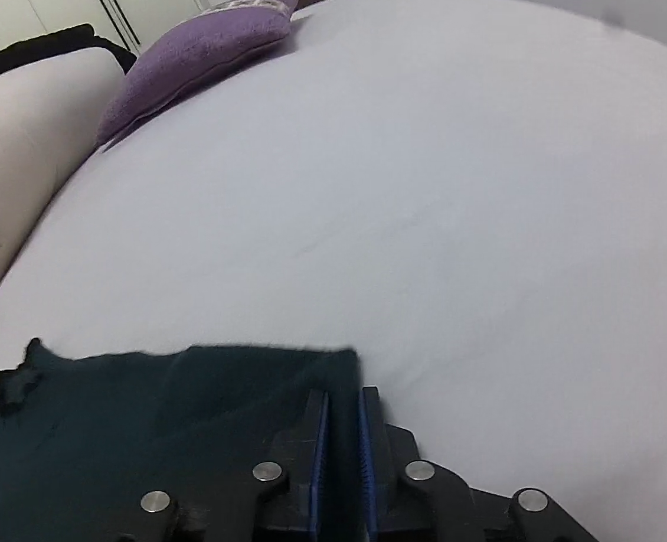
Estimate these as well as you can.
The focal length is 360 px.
| closer to viewer the spot at pixel [123, 293] vs the sweater at [120, 430] | the sweater at [120, 430] |
| the spot at pixel [549, 330] camera range | 12cm |
| depth diff the spot at pixel [311, 43] - the spot at pixel [194, 208] | 25cm |
| depth reading for the spot at pixel [306, 541] | 6cm |
| the spot at pixel [656, 304] observed depth | 10cm |
